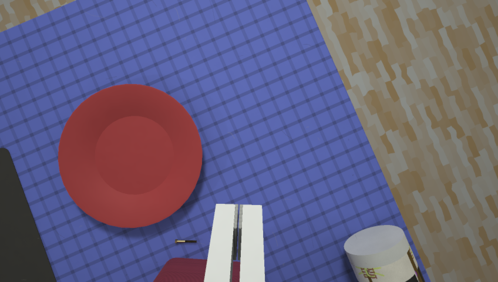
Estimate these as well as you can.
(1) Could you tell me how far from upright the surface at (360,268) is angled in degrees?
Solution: 29
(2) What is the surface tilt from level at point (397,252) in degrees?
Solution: 17
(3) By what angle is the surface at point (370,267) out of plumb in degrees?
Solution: 52
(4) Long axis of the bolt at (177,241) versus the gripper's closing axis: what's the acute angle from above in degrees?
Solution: 1
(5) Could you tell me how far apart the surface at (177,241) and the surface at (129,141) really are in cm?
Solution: 14.1
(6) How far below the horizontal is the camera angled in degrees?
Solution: 89
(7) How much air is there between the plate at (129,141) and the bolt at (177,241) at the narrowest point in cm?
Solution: 3.4
